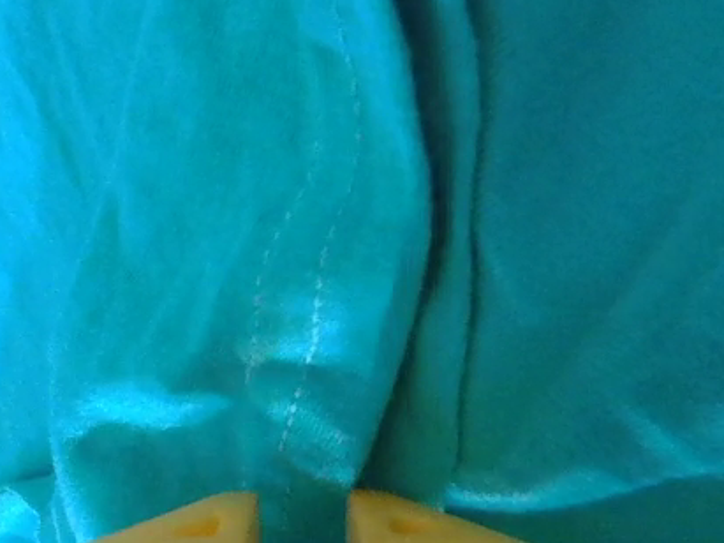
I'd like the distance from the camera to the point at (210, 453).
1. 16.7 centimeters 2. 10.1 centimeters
2
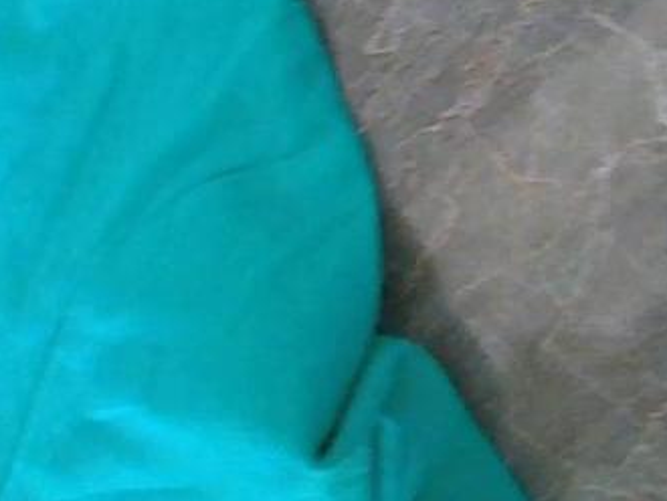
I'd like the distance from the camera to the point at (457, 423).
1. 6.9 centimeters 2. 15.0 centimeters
2
